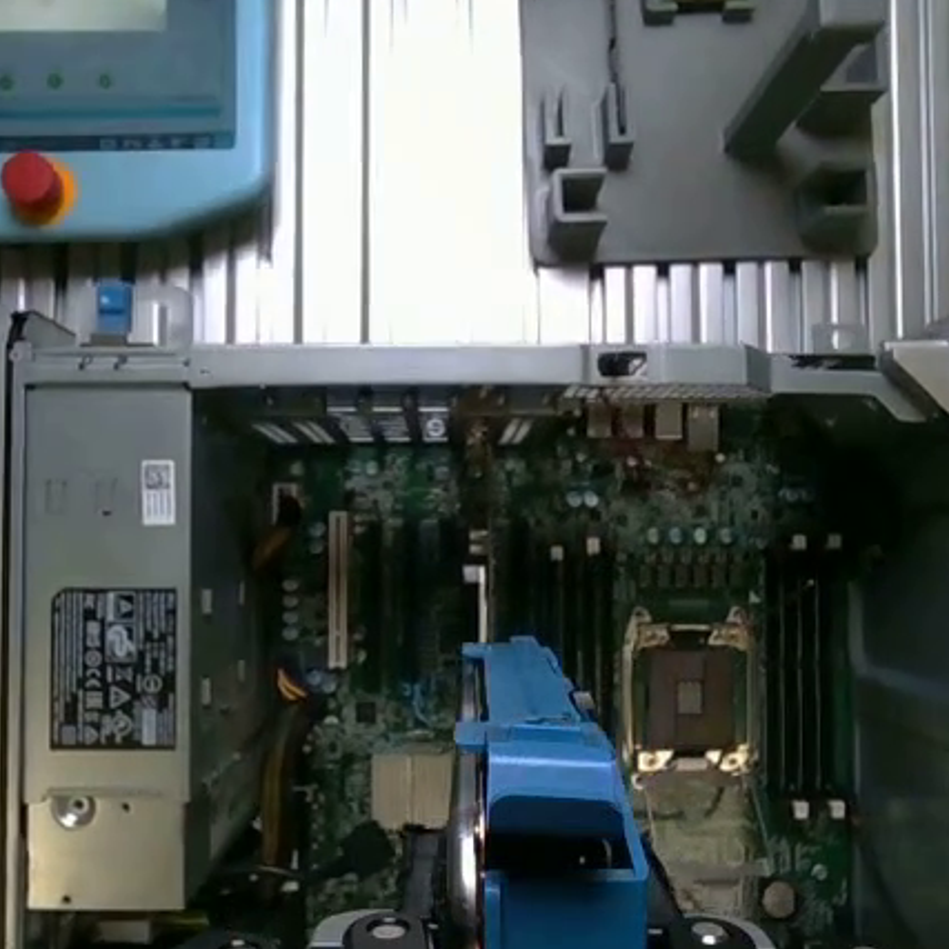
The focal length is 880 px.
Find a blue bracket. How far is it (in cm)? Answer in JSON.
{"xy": [567, 930], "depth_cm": 10.2}
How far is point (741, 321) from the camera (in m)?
0.523
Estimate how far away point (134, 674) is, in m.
0.348
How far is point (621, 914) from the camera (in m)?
0.102
